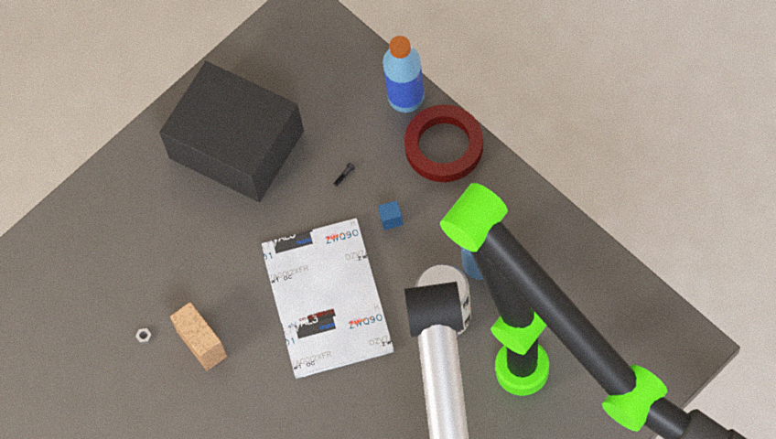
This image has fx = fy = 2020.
The depth at the surface at column 596, row 316 is 9.3 ft.
The box @ column 232, row 131 is at a depth of 9.5 ft.
From where the picture was taken, the book @ column 327, row 298 is about 9.4 ft away.
The range from the camera to the surface at column 474, row 148 is 9.6 ft.
